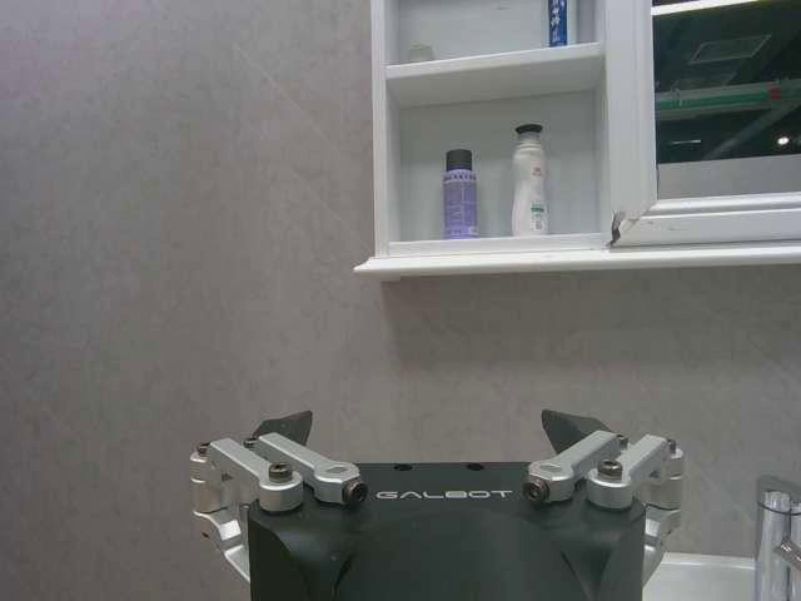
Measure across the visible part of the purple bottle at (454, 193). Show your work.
Real size ≈ 4.5 cm
Edges: (442, 194), (477, 193)
Size in the image = √((477 − 442)² + (194 − 193)²) = 35 px
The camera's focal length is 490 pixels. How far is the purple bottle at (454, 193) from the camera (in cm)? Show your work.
Distance from the camera = focal length × real size / size in the image = 490 × 4.5 / 35 = 63.0 cm
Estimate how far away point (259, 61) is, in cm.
74.9
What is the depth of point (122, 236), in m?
0.802
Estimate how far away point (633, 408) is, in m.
0.638
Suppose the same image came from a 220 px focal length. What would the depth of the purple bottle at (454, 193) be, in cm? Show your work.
Distance from the camera = focal length × real size / size in the image = 220 × 4.5 / 35 = 28.3 cm
